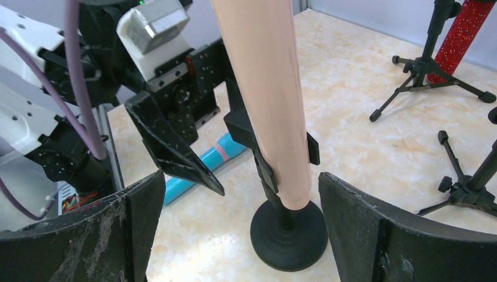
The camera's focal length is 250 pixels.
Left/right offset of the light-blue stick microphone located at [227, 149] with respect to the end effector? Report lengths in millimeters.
left 34
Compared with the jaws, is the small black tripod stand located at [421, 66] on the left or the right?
right
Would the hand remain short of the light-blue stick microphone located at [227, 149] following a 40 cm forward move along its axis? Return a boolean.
False
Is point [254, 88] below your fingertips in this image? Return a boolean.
False
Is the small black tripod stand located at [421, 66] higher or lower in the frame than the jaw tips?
Higher
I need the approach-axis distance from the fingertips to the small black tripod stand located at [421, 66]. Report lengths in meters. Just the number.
0.295
